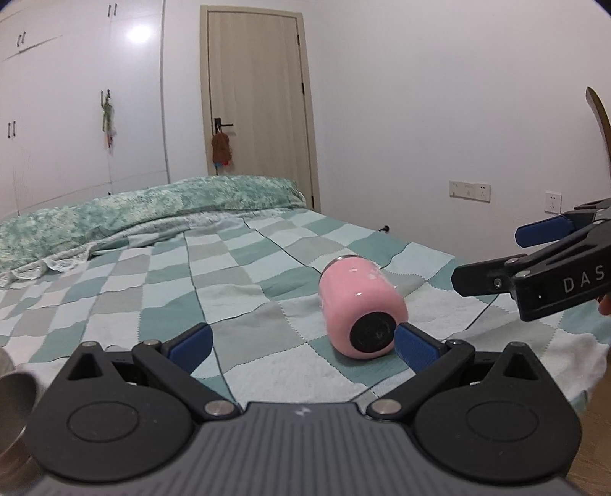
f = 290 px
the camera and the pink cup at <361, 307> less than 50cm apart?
yes
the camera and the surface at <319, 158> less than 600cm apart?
yes
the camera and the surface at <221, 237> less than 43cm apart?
no
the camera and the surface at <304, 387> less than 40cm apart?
yes
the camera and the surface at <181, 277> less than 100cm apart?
yes
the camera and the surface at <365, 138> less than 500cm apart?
yes
